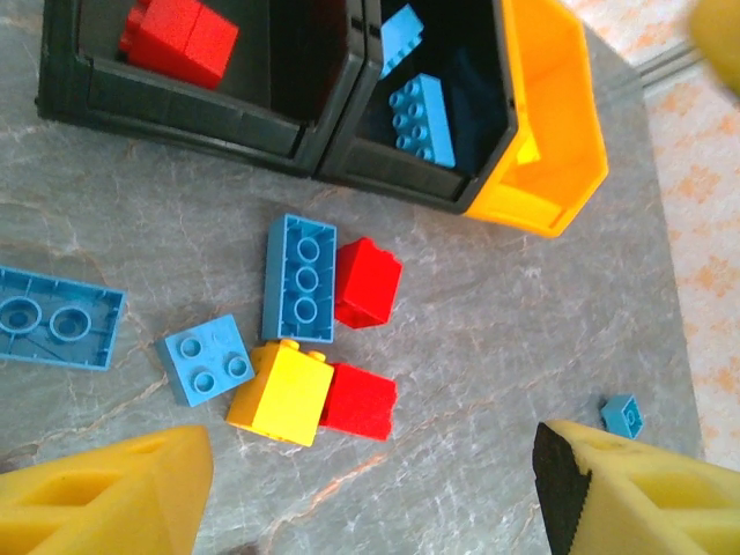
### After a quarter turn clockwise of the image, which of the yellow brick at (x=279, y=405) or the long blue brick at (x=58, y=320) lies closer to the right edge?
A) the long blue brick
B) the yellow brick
A)

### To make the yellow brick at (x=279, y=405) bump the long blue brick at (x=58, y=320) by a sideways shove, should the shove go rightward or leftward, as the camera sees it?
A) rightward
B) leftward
B)

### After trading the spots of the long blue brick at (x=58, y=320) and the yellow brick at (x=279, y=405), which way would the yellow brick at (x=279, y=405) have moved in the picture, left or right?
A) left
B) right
A)

